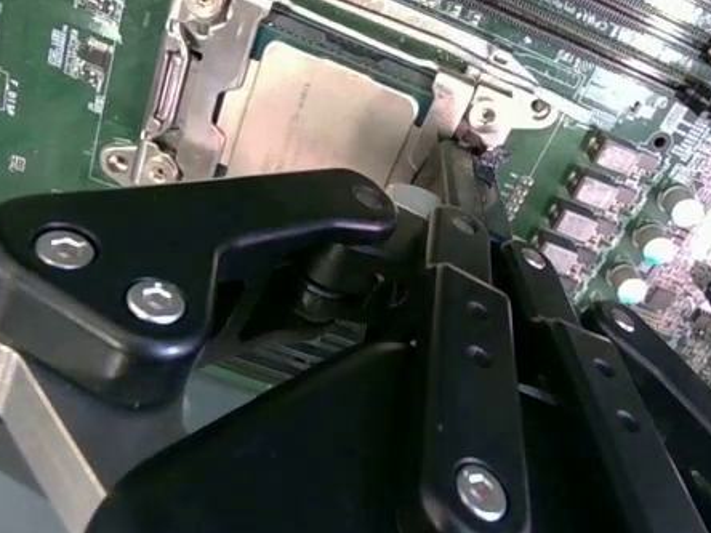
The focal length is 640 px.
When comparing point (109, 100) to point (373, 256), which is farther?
point (109, 100)

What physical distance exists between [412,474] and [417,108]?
0.100m

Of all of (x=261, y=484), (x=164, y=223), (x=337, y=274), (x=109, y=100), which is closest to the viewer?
(x=261, y=484)

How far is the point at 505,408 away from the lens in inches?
3.00

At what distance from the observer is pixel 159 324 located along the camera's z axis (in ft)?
0.236

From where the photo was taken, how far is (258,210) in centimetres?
9.6

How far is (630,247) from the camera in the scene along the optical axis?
6.60 inches

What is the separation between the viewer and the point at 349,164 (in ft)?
0.508

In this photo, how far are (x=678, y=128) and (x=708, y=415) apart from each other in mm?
81

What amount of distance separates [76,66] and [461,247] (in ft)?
0.358

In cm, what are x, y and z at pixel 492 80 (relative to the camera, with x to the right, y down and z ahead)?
(3.2, -4.4, 14.5)

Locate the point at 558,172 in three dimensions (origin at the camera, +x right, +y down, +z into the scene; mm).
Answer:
(52, -24, 158)

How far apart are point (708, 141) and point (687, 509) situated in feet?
0.360

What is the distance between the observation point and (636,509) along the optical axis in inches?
2.73

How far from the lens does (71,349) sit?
71mm

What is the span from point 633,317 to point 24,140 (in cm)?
15.5

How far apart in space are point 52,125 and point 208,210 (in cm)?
9.9

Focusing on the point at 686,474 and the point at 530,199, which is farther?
the point at 530,199

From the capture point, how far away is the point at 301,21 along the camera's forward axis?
14.2 centimetres

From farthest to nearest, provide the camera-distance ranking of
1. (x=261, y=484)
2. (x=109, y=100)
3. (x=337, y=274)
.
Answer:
(x=109, y=100)
(x=337, y=274)
(x=261, y=484)

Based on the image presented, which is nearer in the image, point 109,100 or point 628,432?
point 628,432

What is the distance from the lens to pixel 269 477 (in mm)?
65

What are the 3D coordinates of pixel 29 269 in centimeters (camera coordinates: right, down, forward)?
(-3.5, 0.0, 7.1)
